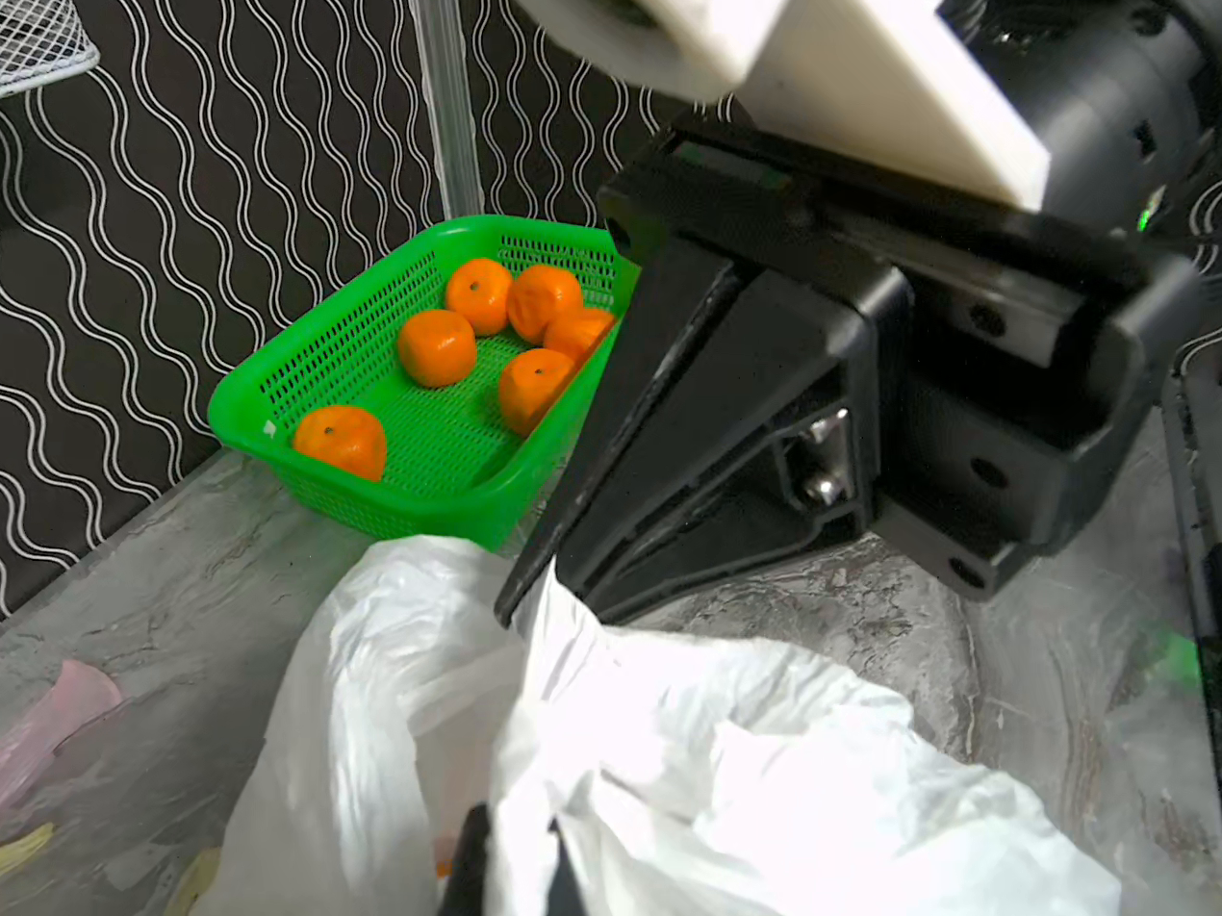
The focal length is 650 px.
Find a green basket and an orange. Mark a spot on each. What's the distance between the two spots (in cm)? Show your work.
Green basket: at (470, 460), depth ~ 55.9 cm
Orange: at (341, 432), depth ~ 51.3 cm
Gap in the image plane ~ 10.0 cm
Depth gap = 55.9 - 51.3 = 4.6 cm
Straight-line distance = sqrt(gap in the image plane**2 + depth gap**2) = sqrt(10.0**2 + 4.6**2) = 11.0 cm
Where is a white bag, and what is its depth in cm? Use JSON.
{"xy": [874, 902], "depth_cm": 10.1}
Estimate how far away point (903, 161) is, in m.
0.113
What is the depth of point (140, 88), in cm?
49.9
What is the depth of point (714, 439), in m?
0.116
